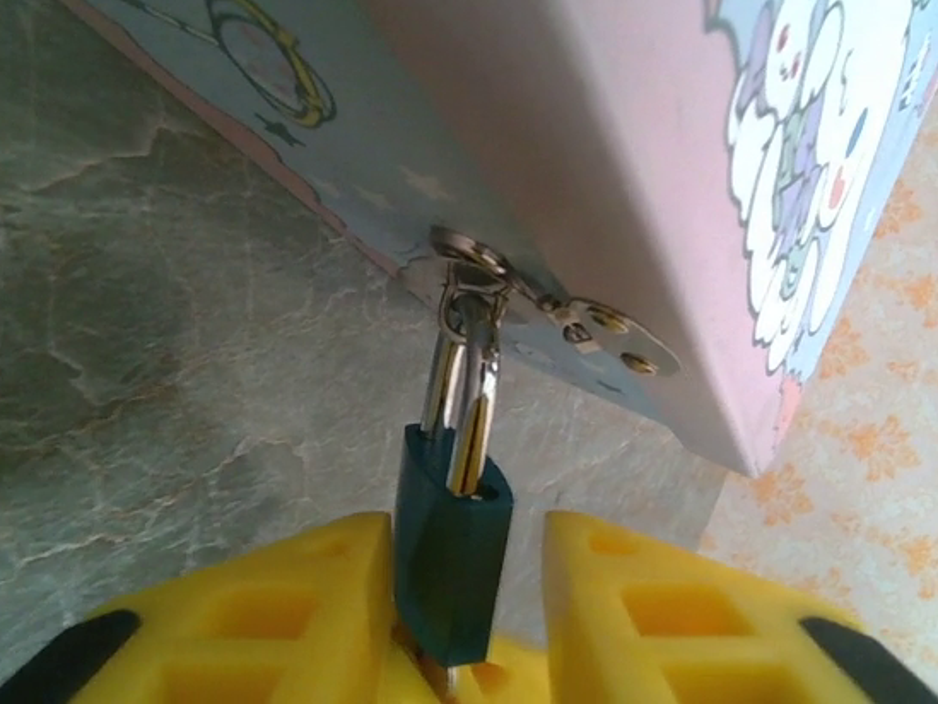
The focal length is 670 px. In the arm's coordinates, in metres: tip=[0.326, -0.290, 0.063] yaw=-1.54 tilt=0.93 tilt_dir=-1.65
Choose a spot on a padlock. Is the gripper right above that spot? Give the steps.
Padlock: pixel (455, 552)
Going straight down, the gripper lands at: (242, 407)
Offset right in the picture ≈ -0.007 m, after correcting for the viewing angle (in raw pixels, the point is right of the landing spot)
Offset up in the picture ≈ 0.007 m, after correcting for the viewing angle (in raw pixels, the point is below the landing spot)
Picture right, in the arm's axes = (cos(yaw), sin(yaw)) = (cos(-1.54), sin(-1.54)) = (0.031, -1.000)
Picture up, in the arm's axes = (-sin(yaw), cos(yaw)) = (1.000, 0.031)
Move = offset right × picture right + offset up × picture up = -0.007 × (0.031, -1.000) + 0.007 × (1.000, 0.031) = (0.007, 0.007) m
Target = tip + move = (0.326, -0.290) + (0.007, 0.007) = (0.333, -0.283) m
Distance to move = √(0.007² + 0.007²) = 0.010 m
Lined up (within 0.02 m)? 0.010 < 0.02, so yes
